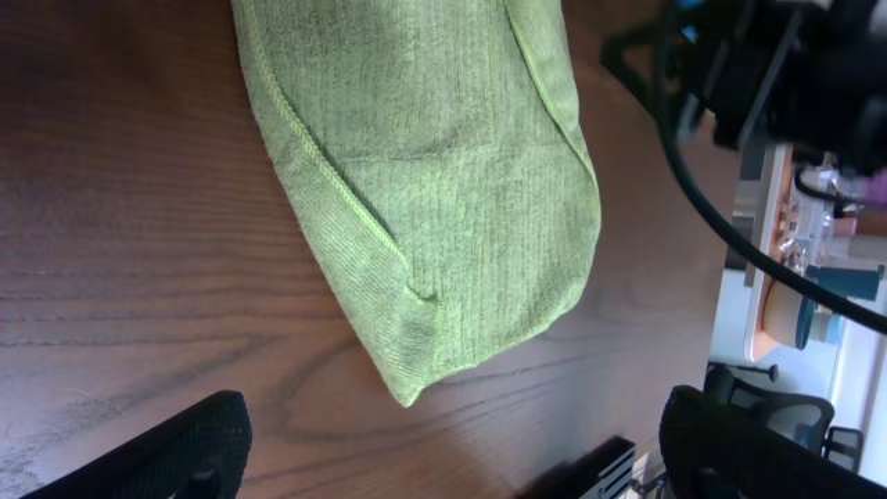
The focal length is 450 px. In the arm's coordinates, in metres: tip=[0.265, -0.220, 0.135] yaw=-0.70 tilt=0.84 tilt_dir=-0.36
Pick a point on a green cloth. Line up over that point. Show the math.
Green cloth: pixel (413, 97)
Spot straight below the gripper: (203, 279)
Offset right in the picture ~ 0.118 m
Offset up in the picture ~ 0.086 m
Picture right, in the arm's axes = (cos(yaw), sin(yaw)) = (cos(-0.70), sin(-0.70)) = (0.765, -0.644)
Picture up, in the arm's axes = (-sin(yaw), cos(yaw)) = (0.644, 0.765)
Move = offset right * picture right + offset up * picture up = 0.118 * (0.765, -0.644) + 0.086 * (0.644, 0.765) = (0.146, -0.010) m
Goal = tip + move = (0.265, -0.220) + (0.146, -0.010) = (0.411, -0.230) m
Length of the move = sqrt(0.146**2 + (-0.010)**2) = 0.146 m
Lined up already (within 0.02 m)? 0.146 >= 0.02, so no
